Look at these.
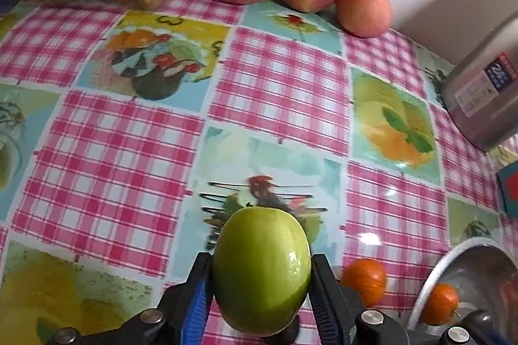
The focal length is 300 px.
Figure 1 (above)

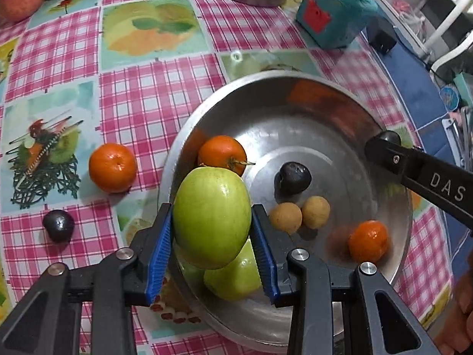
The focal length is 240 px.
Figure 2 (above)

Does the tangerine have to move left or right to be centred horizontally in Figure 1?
left
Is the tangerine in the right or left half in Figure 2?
left
